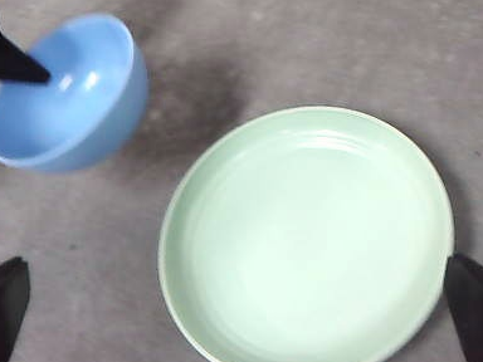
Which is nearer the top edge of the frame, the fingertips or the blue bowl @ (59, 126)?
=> The blue bowl @ (59, 126) is nearer the top of the frame than the fingertips.
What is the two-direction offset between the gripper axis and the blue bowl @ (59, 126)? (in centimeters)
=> In the gripper's frame, pointing the fingers straight at the blue bowl @ (59, 126) calls for a shift of 14.8 cm to the left and 9.0 cm down.
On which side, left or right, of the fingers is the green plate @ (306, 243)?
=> Looks like right.
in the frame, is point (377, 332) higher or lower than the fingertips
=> Point (377, 332) is lower in the frame.
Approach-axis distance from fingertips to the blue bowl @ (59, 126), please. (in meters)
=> 0.342 m from the fingertips.
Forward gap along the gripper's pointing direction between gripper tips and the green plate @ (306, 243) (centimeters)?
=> Close to 24.0 cm.
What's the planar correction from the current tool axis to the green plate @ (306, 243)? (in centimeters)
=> It's 4.9 cm to the right and 14.1 cm down.
